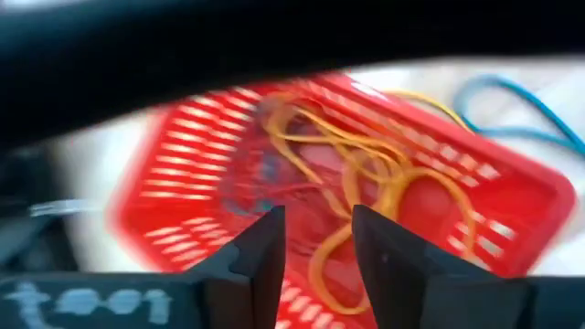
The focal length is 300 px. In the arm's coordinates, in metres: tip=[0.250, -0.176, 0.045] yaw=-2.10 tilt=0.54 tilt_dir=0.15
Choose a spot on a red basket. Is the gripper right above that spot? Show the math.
Red basket: at (169, 223)
Going straight down, the gripper lands at: (347, 209)
Offset right in the image ≈ -0.094 m
Offset up in the image ≈ -0.008 m
Image right, in the arm's axes = (cos(yaw), sin(yaw)) = (cos(-2.10), sin(-2.10)) = (-0.505, -0.863)
Image up, in the arm's axes = (-sin(yaw), cos(yaw)) = (0.863, -0.505)
Move = offset right × image right + offset up × image up = -0.094 × (-0.505, -0.863) + (-0.008) × (0.863, -0.505) = (0.041, 0.085) m
Target = tip + move = (0.250, -0.176) + (0.041, 0.085) = (0.291, -0.091) m
Distance to move = √(0.041² + 0.085²) = 0.094 m
Lined up (within 0.02 m)? 0.094 ≥ 0.02, so no
